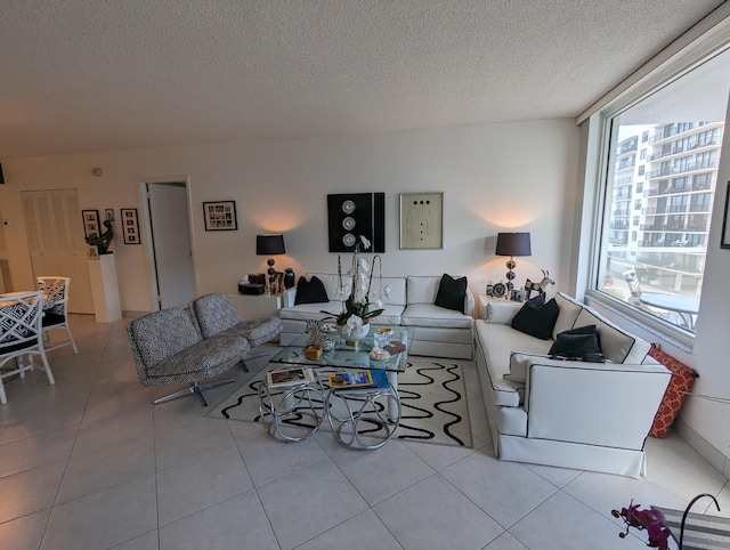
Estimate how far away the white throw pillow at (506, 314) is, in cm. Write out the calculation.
Edges: (486, 306), (519, 310)
Physical span ≈ 33.2 cm
Span in pixels = √((519 - 486)² + (310 - 306)²) = 33 px
Focal length ≈ 340 px
Distance = focal length · physical span / span in pixels = 340 · 33.2 / 33 = 342.1 cm
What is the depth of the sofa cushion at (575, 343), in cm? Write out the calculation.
Edges: (548, 353), (600, 344)
Physical span ≈ 34.8 cm
Span in pixels = √((600 - 548)² + (353 - 344)²) = 53 px
Distance = focal length · physical span / span in pixels = 340 · 34.8 / 53 = 223.2 cm
